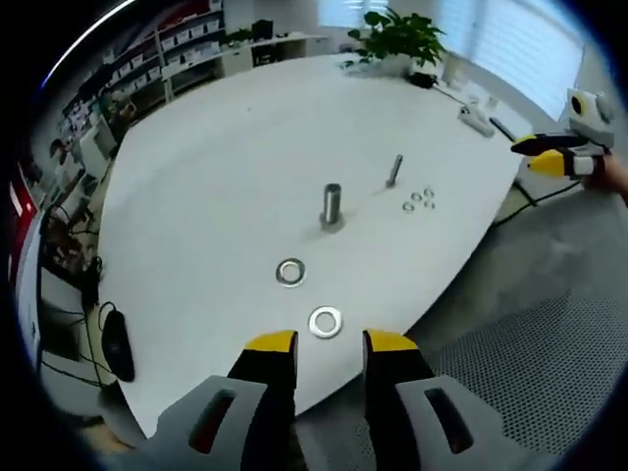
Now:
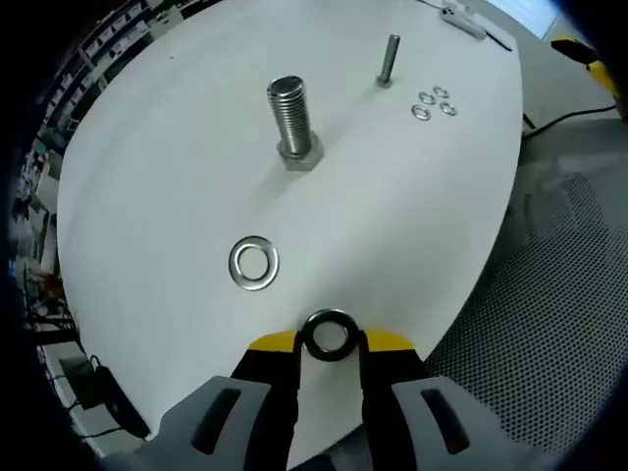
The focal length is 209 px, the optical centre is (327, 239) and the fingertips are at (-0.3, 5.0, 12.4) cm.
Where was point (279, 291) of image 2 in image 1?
[304, 290]
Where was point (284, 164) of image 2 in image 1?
[320, 225]
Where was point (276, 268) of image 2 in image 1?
[304, 278]
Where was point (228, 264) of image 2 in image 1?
[275, 270]
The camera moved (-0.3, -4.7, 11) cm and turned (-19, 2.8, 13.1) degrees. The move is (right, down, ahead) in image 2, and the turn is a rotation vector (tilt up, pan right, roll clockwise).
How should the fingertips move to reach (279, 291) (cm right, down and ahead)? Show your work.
Same point in image 1: (304, 290)
Lens distortion: small
Without the rotation = (304, 290) rotated by (19, -2.8, -13.1) degrees = (298, 225)
Disparity in y = 225 − 291 = -66 px
Pixels from centre = 225 − 239 = -14 px
Depth = (focal length × move down − pixels from centre × move ahead) ÷ disparity = (209 × (-4.7) − (-14) × 11) ÷ (-66) = (-982.3 − (-154)) ÷ (-66) = -828.3 ÷ (-66) = 12.5 cm
Right of the camera ≈ -3.0 cm
Down from the camera ≈ 3.3 cm
From the fingertips = (right, down, depth) − fingertips = (-3.0, 3.3, 12.5) − (-0.3, 5.0, 12.4) = (-2.7, -1.7, 0.1) cm
Is that point where the fingertips would close? maybe
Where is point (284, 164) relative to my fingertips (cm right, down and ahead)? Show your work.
Same point in image 1: (320, 225)
Lens distortion: too large to triangulate
Depth by eye ≈ 14.6 cm
Right of the camera ≈ -3.2 cm
Down from the camera ≈ -5.6 cm
From the fingertips = (right, down, depth) − fingertips = (-3.2, -5.6, 14.6) − (-0.3, 5.0, 12.4) = (-2.9, -10.6, 2.2) cm
Is that point where the fingertips would close? no
